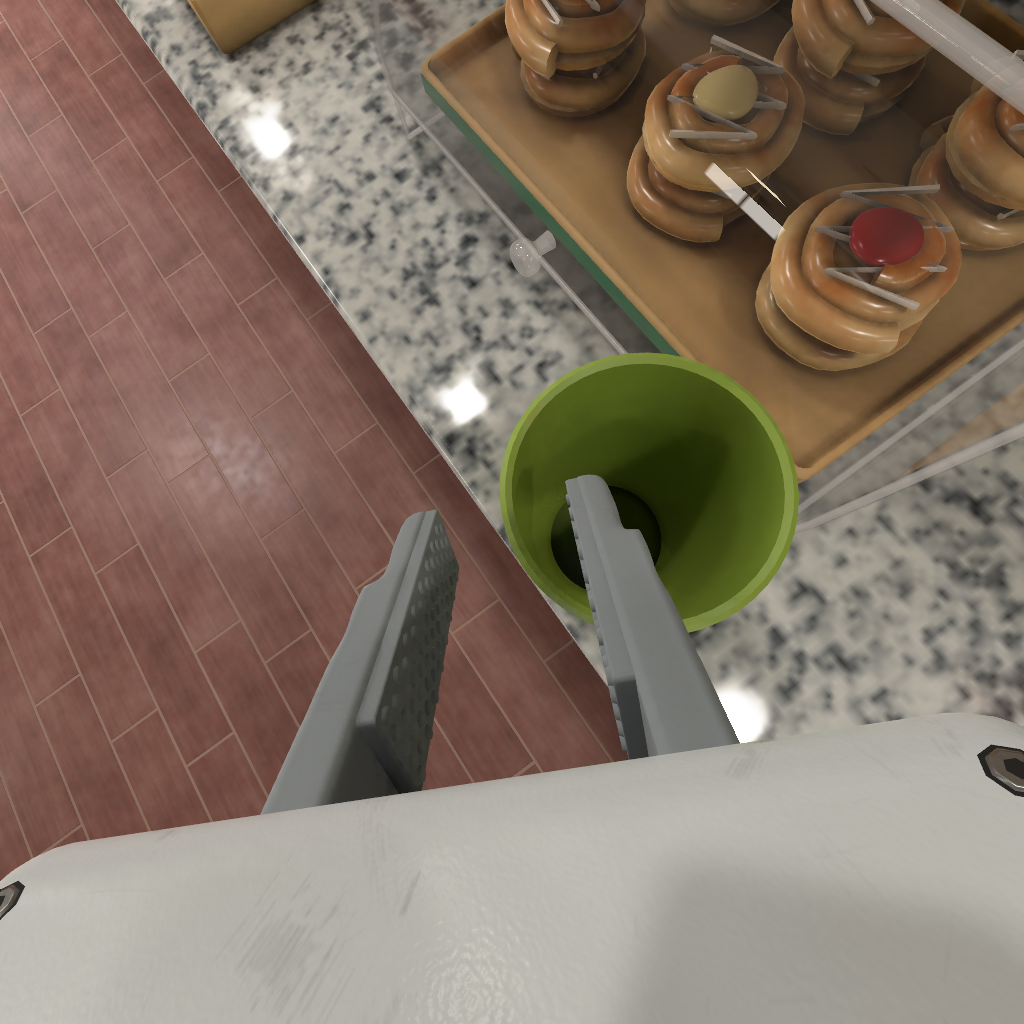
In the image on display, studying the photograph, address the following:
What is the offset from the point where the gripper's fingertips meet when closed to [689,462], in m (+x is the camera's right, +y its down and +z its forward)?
(0.078, -0.020, 0.052)

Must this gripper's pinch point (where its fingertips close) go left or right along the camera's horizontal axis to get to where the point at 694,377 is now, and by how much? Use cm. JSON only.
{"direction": "right", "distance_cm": 6.1}

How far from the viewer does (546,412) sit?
0.519 feet

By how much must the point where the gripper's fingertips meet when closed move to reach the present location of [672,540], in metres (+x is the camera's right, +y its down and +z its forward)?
(0.086, 0.017, 0.099)

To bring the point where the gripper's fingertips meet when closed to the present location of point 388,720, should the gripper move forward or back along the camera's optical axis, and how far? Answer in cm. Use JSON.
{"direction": "back", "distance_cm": 7.2}

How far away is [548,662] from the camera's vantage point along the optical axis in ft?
3.74

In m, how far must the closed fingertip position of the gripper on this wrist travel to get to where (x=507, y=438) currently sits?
0.16

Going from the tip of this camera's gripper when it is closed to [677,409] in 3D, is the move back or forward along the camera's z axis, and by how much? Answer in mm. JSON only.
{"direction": "forward", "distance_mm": 27}

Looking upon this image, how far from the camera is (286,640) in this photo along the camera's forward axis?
1.22 metres

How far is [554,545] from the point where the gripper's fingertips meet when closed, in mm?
129

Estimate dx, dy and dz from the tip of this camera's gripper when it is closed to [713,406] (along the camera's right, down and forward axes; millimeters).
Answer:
(71, -35, 13)

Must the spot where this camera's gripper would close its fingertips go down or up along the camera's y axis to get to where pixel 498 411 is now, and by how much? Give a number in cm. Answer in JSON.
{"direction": "up", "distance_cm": 6.4}

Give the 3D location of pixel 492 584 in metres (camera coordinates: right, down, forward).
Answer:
(-0.051, 0.188, 1.191)

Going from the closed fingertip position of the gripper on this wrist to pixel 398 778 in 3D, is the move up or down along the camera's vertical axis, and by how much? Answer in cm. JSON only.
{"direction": "down", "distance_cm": 4.8}

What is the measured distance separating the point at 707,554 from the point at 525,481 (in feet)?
0.27

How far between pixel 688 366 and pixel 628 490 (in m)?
0.13

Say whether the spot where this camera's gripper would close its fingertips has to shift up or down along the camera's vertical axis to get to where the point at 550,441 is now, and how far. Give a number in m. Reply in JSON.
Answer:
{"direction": "up", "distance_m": 0.026}

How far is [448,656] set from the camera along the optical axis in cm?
116.8

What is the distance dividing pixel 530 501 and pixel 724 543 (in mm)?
77

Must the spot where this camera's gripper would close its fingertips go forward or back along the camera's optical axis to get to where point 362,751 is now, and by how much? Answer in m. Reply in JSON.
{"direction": "back", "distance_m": 0.074}
